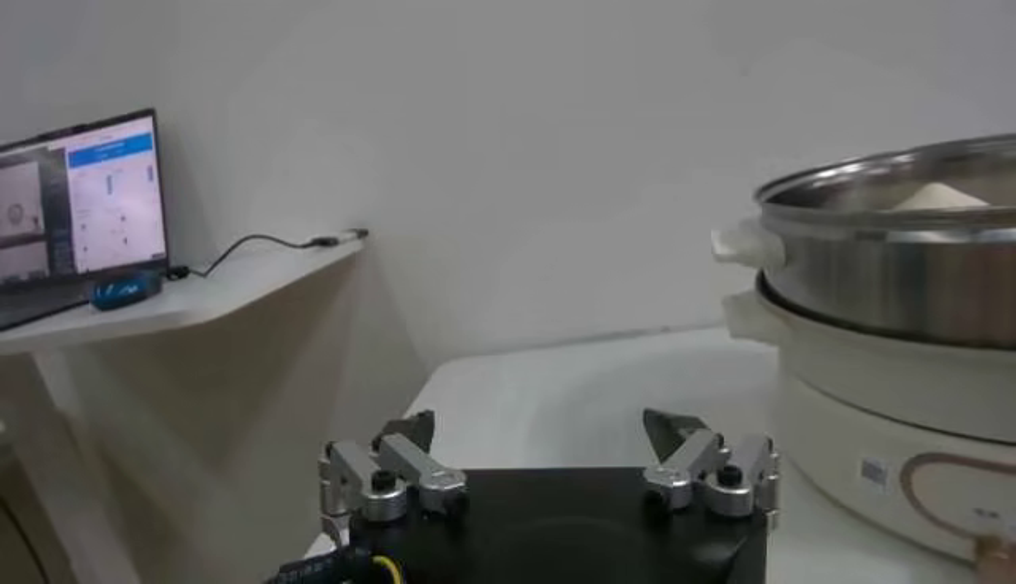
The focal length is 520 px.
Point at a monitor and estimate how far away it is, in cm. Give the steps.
Pixel: (83, 211)
Endpoints: (68, 130), (87, 277)
Span in pixels = √((87 - 68)² + (277 - 130)²) = 148 px
Actual span ≈ 22.2 cm
Distance from the camera = focal length · actual span / span in pixels = 520 · 22.2 / 148 = 78.0 cm
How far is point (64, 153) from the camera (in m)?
0.771
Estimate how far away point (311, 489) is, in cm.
93.0
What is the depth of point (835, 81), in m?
0.618
